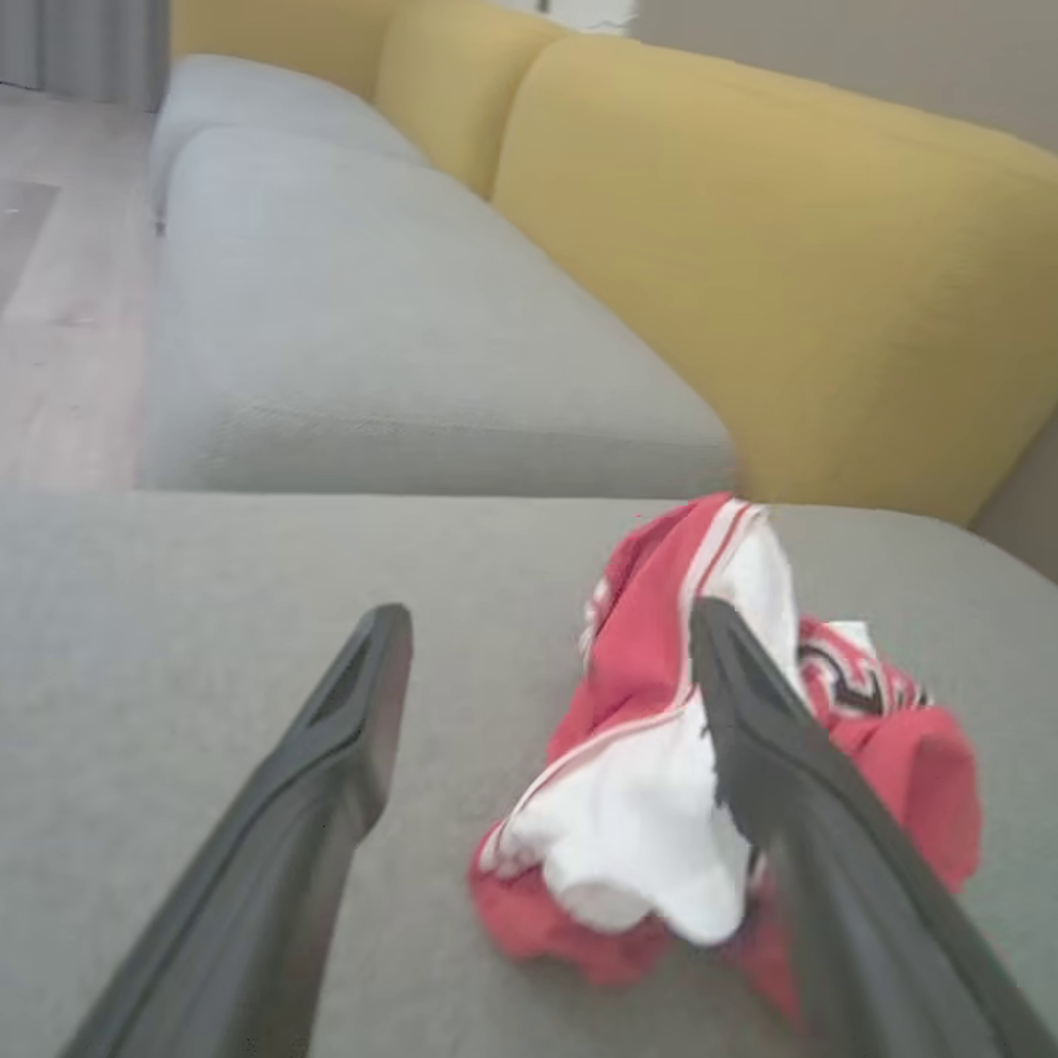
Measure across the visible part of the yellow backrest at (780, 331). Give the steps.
Real span ~ 45.0 cm
Edge pixels: (742, 475), (845, 93)
Apparent span = sqrt((845 - 742)**2 + (475 - 93)**2) = 396 px
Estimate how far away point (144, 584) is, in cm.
31.2
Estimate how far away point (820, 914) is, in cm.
6.3
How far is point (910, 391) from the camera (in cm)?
71.3
